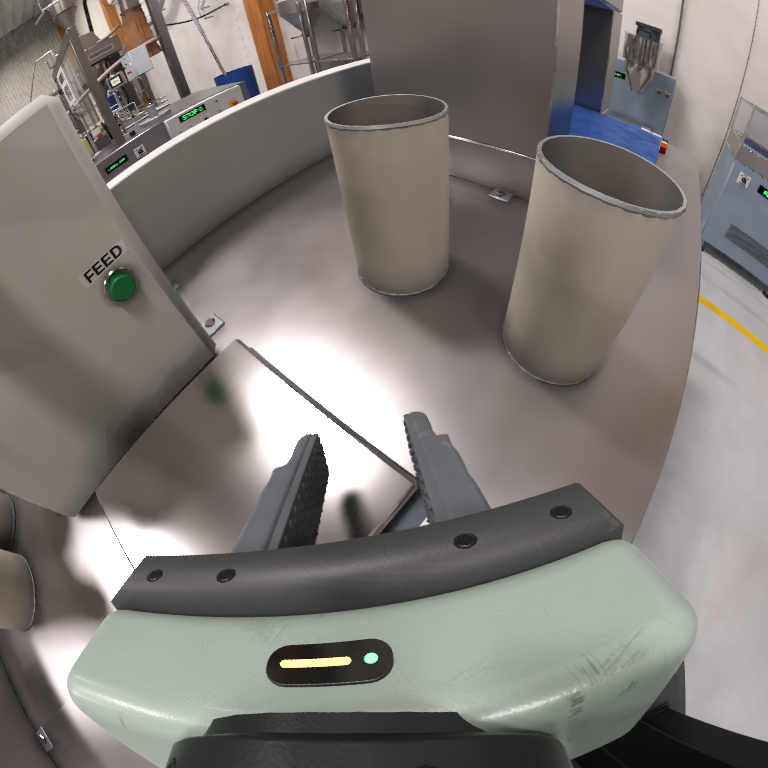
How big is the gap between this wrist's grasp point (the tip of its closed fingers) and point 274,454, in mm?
77

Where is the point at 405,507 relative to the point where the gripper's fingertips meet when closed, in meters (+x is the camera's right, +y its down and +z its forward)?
(0.023, 0.044, 0.026)

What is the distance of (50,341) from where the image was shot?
18.2 cm

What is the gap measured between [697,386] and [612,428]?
145.6 centimetres

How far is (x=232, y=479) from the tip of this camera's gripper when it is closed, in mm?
104

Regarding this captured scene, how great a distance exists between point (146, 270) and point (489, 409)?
0.301 meters

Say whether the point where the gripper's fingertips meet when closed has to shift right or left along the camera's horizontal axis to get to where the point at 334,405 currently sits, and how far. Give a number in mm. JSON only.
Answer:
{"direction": "left", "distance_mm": 33}

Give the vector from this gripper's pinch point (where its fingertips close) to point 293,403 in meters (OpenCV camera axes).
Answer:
(-0.054, -0.018, 0.060)

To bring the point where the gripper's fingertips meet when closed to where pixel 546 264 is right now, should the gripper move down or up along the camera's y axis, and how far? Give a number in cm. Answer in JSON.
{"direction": "up", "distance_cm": 10.7}

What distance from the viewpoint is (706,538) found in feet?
2.721

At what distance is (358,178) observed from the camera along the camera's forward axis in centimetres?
24.7

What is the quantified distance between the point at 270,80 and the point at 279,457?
5316mm

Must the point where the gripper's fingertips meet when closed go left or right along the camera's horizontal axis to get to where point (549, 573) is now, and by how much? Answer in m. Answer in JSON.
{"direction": "right", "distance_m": 0.037}

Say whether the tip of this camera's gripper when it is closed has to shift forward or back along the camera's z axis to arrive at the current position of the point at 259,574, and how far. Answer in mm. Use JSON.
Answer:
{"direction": "back", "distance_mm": 120}

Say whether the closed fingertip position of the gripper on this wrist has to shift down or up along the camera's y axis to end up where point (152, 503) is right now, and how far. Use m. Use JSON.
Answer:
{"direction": "down", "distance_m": 0.056}

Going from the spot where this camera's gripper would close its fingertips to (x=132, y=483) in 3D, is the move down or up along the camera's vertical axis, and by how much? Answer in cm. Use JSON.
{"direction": "down", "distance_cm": 4.6}

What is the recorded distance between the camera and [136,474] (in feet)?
0.742

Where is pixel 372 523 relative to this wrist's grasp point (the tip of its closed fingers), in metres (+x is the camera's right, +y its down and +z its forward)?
(0.003, 0.050, 0.013)

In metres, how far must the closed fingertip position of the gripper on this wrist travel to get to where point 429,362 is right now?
0.148

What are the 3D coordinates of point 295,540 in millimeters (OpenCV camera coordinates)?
(-28, 50, 104)
